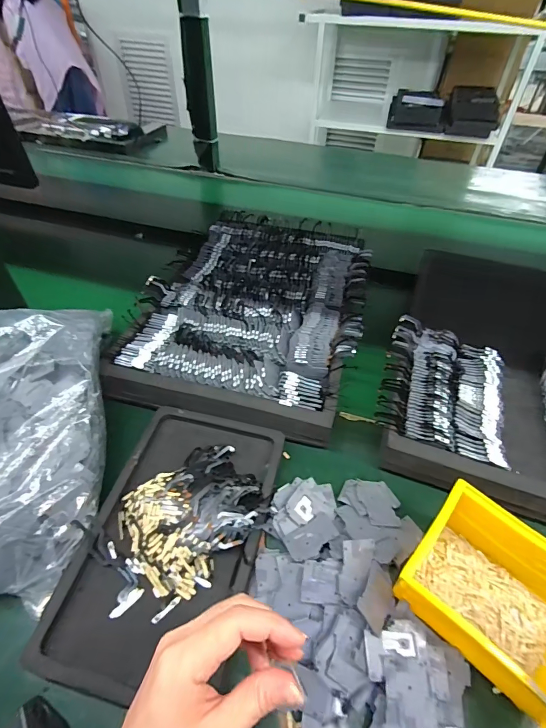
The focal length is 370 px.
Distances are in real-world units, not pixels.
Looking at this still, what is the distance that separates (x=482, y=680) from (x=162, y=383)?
15.74 inches

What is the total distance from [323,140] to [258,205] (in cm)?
178.2

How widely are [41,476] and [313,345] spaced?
1.059ft

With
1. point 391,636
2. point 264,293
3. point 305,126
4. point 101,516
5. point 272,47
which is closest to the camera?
point 391,636

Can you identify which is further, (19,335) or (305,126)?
(305,126)

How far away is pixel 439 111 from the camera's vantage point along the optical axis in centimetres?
189.0

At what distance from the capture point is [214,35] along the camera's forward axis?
5.554 ft

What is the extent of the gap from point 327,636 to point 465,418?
0.25 meters

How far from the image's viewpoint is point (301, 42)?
1.86 m

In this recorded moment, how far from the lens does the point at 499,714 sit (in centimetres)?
28.7

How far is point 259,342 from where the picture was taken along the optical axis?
487mm

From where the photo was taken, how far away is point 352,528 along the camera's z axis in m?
0.35

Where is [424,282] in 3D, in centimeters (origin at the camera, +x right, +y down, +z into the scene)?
(24.1, -12.9, 59.2)

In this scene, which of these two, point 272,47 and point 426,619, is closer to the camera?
point 426,619

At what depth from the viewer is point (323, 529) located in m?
0.35

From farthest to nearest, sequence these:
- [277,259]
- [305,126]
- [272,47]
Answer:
[305,126], [272,47], [277,259]

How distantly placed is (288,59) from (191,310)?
204.5 cm

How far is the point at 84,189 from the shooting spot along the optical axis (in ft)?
3.09

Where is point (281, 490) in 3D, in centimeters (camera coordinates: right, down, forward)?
(0.9, 12.8, 37.7)

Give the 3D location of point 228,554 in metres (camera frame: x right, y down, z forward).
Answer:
(-0.040, 0.173, 0.338)

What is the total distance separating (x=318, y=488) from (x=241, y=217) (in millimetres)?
548

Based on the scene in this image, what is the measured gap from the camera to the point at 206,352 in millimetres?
474
